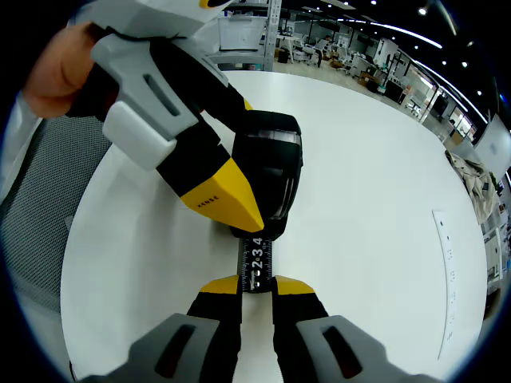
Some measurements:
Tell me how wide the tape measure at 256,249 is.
It's about 2.2 cm across.
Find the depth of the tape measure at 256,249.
Estimated at 12.2 cm.
